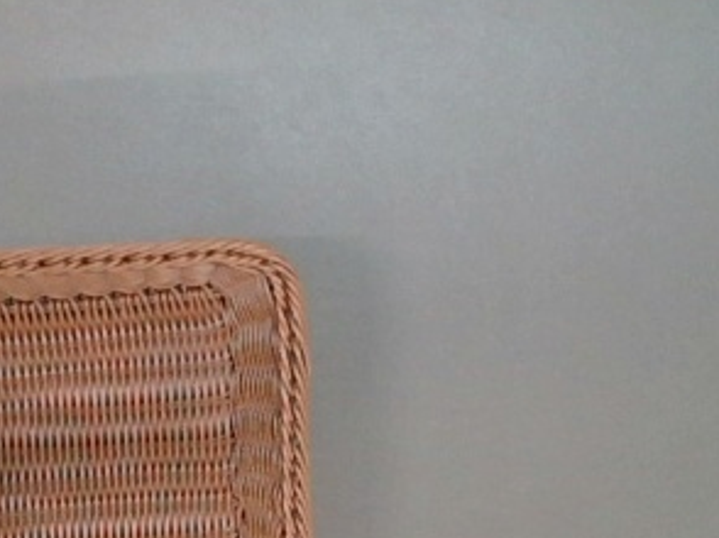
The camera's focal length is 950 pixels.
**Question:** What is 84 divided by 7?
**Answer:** 84 divided by 7 is 12.

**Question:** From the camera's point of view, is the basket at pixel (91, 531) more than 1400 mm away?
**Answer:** No

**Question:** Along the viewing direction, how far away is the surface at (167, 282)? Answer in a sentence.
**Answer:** The depth is 547 mm.

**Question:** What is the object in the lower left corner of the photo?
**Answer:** A woven basket or tray

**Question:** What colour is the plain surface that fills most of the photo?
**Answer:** The surface is grey.

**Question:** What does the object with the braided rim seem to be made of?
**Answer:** It seems to be made of woven wicker or a similar wicker-like material.

